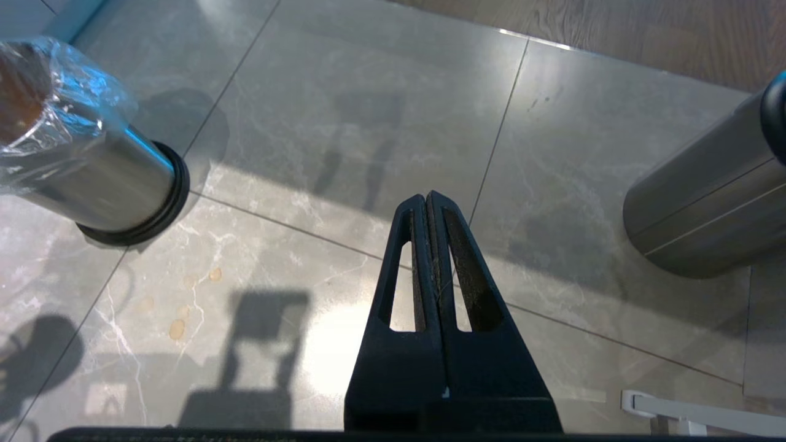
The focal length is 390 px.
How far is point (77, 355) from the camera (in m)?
0.69
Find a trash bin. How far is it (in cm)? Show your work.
Location: (705, 204)
Opposite edges: (695, 139), (776, 248)
Apparent span = √((776 - 695)² + (248 - 139)²) = 136 px
Real span ≈ 19.3 cm
Depth = focal length × real span / apparent span = 390 × 19.3 / 136 = 55.3 cm
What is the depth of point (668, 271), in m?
0.70
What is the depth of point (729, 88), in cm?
83.6
